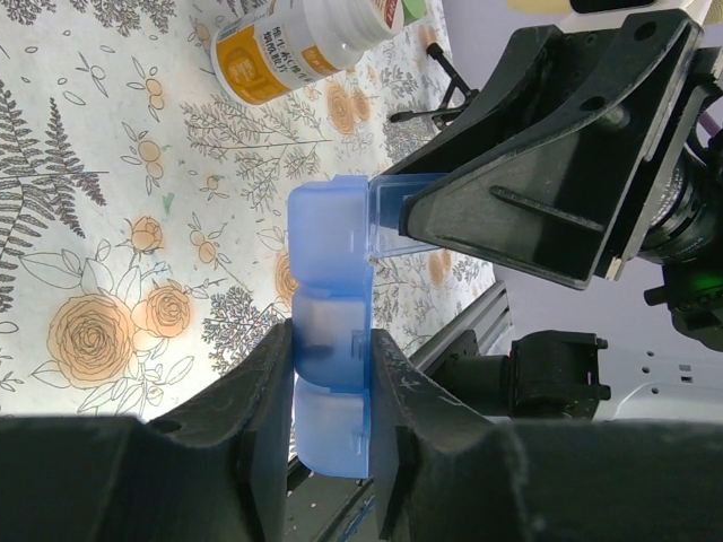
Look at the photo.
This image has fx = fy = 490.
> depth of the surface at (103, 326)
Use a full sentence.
The surface at (103, 326) is at a depth of 8.3 inches.
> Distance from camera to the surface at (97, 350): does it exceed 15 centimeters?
yes
